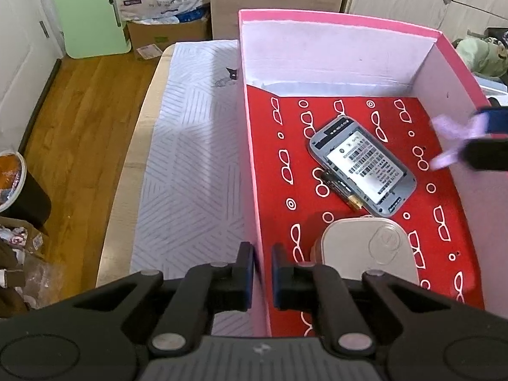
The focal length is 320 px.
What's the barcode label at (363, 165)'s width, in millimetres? ~62 mm
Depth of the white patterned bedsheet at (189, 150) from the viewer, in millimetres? ~300 mm
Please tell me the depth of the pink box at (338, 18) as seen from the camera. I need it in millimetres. ~263 mm
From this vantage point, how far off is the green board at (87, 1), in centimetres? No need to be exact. ~116 cm
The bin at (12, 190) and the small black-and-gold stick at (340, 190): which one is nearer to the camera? the small black-and-gold stick
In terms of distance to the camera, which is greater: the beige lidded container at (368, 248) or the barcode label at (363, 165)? the barcode label
